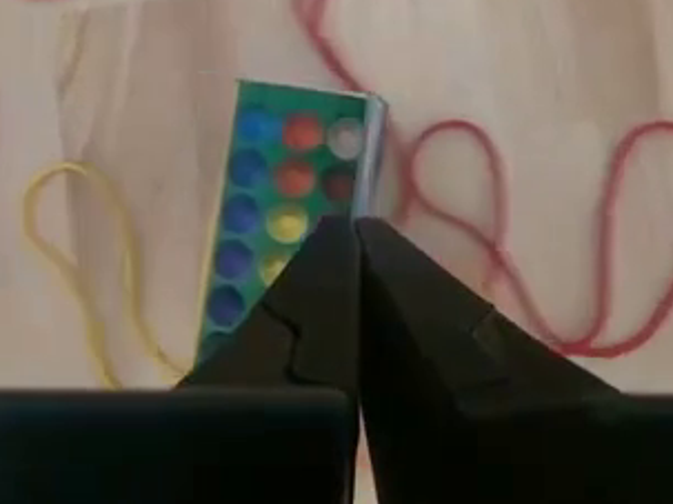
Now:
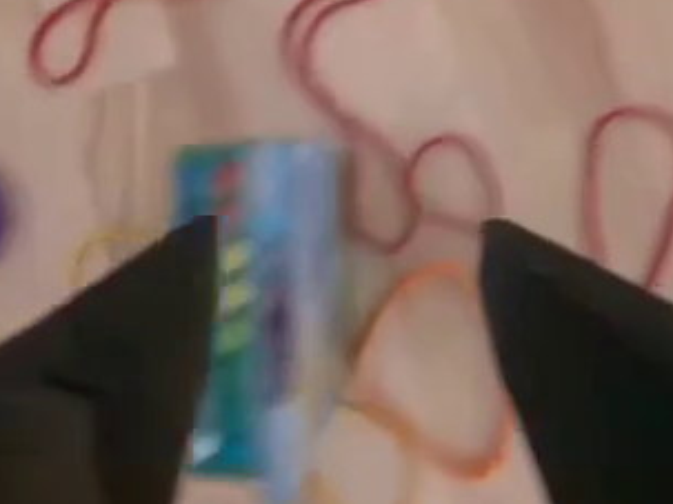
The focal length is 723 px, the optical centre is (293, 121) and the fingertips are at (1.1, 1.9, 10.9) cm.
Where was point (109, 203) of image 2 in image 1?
[78, 132]
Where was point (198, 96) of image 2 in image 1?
[193, 33]
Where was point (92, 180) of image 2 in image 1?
[63, 106]
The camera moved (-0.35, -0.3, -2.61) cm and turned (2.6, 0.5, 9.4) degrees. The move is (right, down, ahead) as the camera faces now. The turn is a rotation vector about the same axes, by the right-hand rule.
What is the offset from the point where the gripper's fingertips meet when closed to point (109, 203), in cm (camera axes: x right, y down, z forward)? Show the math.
Match in image 1: (78, 132)
Lens distortion: small
Corrected for the turn = (78, 132) rotated by (-2.6, -0.5, -9.4) degrees = (78, 200)
Disparity in x = 78 - 109 = -31 px
Pixels from centre = 78 - 293 = -215 px
Depth = (focal length × move right - pixels from centre × move ahead) / disparity = (723 × (-0.35) - (-215) × (-2.61)) / (-31) = (-253.05 - 561.15) / (-31) = -814.2 / (-31) = 26.3 cm
Right of the camera = (x - centre x) × depth / focal length = (109 - 293) × 26.3 / 723 = -6.7 cm
Down from the camera = (y - centre y) × depth / focal length = (203 - 121) × 26.3 / 723 = 3.0 cm
From the fingertips = (right, down, depth) - fingertips = (-6.7, 3.0, 26.3) - (1.1, 1.9, 10.9) = (-7.8, 1.1, 15.4) cm
Between the fingers? no
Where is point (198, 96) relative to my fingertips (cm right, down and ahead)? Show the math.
Match in image 1: (193, 33)
Lens distortion: small
Corrected for the turn = (193, 33) rotated by (-2.6, -0.5, -9.4) degrees = (177, 84)
Disparity in x = 177 - 198 = -21 px
Pixels from centre = 177 - 293 = -116 px
Depth = (focal length × move right - pixels from centre × move ahead) / disparity = (723 × (-0.35) - (-116) × (-2.61)) / (-21) = (-253.05 - 302.76) / (-21) = -555.81 / (-21) = 26.5 cm
Right of the camera = (x - centre x) × depth / focal length = (198 - 293) × 26.5 / 723 = -3.5 cm
Down from the camera = (y - centre y) × depth / focal length = (96 - 121) × 26.5 / 723 = -0.9 cm
From the fingertips = (right, down, depth) - fingertips = (-3.5, -0.9, 26.5) - (1.1, 1.9, 10.9) = (-4.6, -2.8, 15.6) cm
Between the fingers? no
